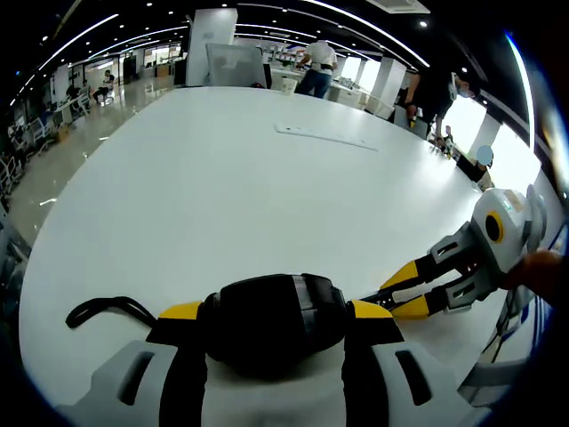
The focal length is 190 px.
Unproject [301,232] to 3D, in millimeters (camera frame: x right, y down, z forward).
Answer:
(25, 18, 224)

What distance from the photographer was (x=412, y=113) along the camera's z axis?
102.0 cm

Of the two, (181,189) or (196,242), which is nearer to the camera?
(196,242)

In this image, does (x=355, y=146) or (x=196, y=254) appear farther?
(x=355, y=146)

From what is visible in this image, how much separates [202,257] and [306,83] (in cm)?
271.6

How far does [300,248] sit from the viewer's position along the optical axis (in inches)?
8.21

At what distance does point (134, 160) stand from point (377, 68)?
641.9 cm

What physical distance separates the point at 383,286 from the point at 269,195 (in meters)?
0.188

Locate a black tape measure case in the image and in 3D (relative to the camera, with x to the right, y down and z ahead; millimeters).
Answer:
(274, 318), at (-3, 44, 72)

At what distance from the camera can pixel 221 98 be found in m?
0.609

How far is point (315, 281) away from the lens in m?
0.087

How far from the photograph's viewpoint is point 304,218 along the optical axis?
0.791ft

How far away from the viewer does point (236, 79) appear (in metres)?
0.878

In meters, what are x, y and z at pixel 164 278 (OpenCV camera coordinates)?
(-0.115, 0.061, 0.153)

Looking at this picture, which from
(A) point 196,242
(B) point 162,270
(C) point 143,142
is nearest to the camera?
(B) point 162,270

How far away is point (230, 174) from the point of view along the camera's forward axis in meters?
0.276

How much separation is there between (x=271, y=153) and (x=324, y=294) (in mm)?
306

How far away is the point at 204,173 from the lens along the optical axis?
26.9cm
